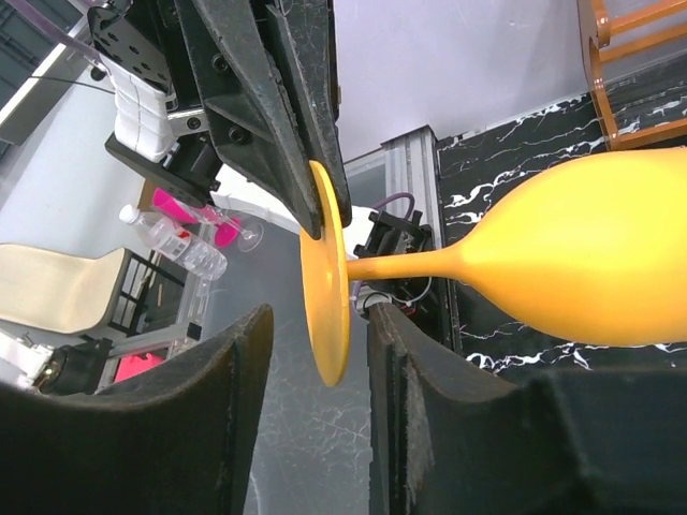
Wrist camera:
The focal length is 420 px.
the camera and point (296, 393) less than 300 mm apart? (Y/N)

N

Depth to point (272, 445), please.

617 mm

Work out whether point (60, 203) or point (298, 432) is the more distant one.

point (60, 203)

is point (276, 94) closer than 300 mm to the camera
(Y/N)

Y

